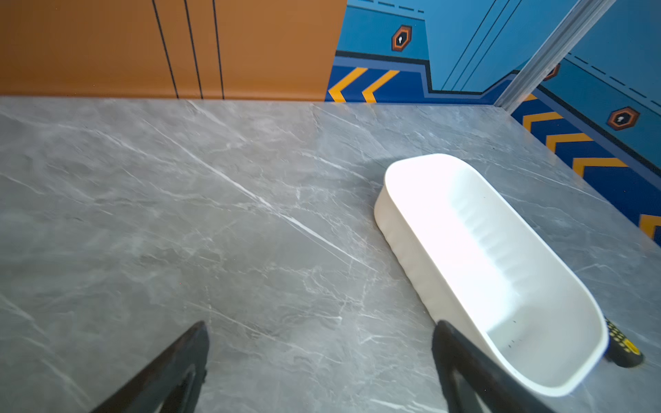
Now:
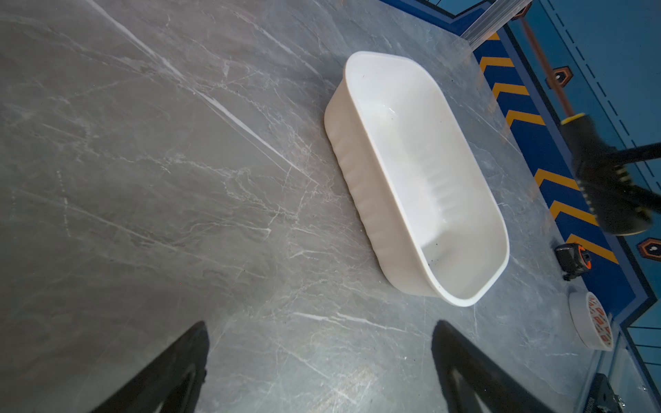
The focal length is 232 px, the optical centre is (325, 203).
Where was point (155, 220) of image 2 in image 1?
[260, 316]
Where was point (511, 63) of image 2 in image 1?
[559, 115]
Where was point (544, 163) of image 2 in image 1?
[647, 207]
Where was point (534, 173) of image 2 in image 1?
[637, 221]
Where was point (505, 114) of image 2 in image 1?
[570, 163]
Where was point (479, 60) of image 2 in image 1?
[521, 120]
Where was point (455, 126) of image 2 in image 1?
[500, 199]
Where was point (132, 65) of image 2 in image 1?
[243, 206]
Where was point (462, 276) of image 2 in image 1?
[551, 359]
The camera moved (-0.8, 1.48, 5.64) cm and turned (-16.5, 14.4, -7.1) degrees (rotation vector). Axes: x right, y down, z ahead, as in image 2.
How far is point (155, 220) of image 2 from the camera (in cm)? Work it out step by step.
Same point in image 1: (260, 316)
Lens distortion: small, but non-square pixels can throw off triangulation
Depth by eye ≈ 16.3 cm
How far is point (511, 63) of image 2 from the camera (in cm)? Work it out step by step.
Same point in image 1: (559, 115)
Lens distortion: small, but non-square pixels can throw off triangulation
Depth by eye ≈ 62.4 cm
